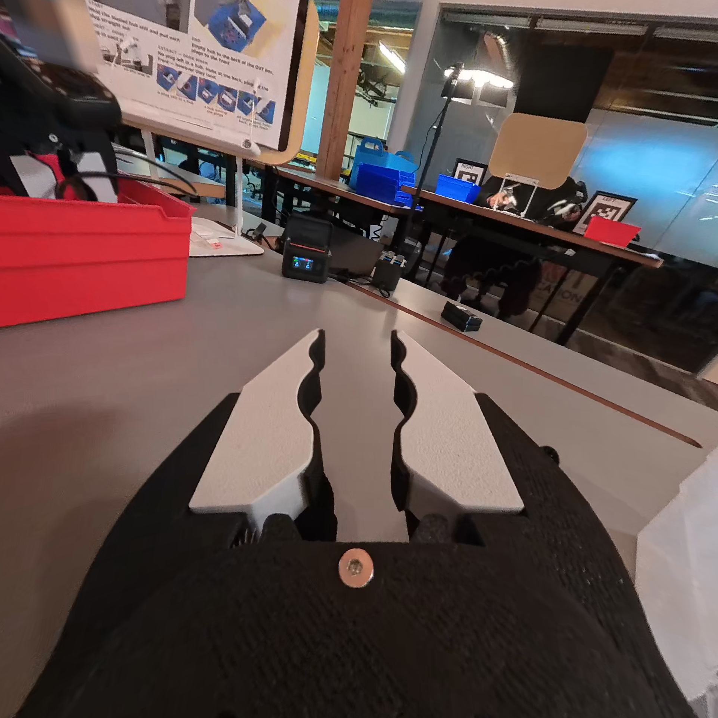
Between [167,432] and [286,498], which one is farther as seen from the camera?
[167,432]

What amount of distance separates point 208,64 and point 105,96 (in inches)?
12.92

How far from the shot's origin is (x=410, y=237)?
237.8cm

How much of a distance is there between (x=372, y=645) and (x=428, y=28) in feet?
15.124

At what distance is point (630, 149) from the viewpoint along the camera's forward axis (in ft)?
8.847

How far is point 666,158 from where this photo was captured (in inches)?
102.58

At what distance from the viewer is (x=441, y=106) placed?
10.963 feet

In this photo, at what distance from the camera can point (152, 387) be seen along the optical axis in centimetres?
23.1

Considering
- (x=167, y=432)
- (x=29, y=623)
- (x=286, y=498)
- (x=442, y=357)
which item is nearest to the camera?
(x=286, y=498)

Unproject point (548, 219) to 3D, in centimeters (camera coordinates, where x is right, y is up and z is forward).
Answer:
(107.6, 79.6, 172.1)

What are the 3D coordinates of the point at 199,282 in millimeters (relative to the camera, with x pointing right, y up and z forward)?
(-213, 102, 401)

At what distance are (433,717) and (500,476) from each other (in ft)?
0.142

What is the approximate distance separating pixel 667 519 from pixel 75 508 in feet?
1.141

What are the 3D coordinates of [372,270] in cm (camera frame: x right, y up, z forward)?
(2.6, 18.3, 62.3)

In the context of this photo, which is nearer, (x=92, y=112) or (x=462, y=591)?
(x=462, y=591)

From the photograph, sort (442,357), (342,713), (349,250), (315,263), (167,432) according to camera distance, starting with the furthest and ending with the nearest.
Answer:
(349,250), (315,263), (442,357), (167,432), (342,713)

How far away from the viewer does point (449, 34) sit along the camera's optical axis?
311.0 centimetres

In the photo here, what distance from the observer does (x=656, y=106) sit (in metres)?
2.561

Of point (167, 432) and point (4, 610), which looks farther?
point (167, 432)

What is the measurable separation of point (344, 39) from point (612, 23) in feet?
7.393

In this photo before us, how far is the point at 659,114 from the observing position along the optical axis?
257.0cm

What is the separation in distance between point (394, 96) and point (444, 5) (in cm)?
86.5

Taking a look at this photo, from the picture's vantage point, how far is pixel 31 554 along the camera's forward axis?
134 mm
